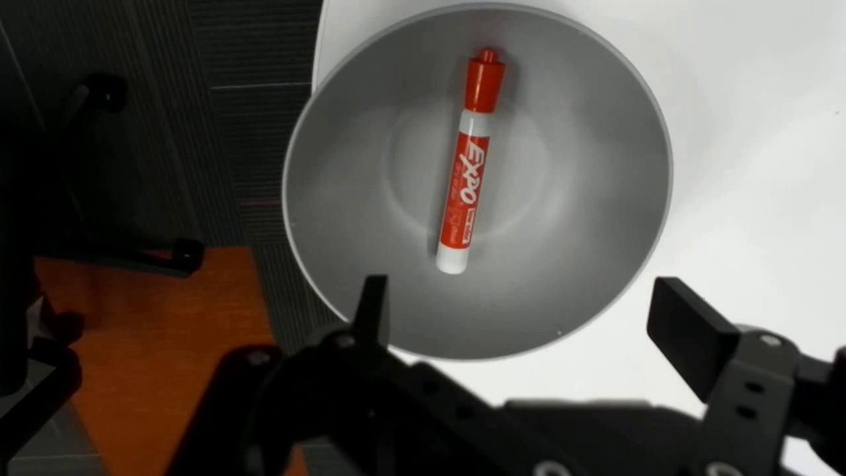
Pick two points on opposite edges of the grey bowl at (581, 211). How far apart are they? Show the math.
True size ≈ 16.9 cm
Edge pixels: (284, 172), (668, 191)
Size in the image = √((668 − 284)² + (191 − 172)²) = 384 px
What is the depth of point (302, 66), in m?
0.93
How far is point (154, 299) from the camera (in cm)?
116.9
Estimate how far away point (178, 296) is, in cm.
116.6
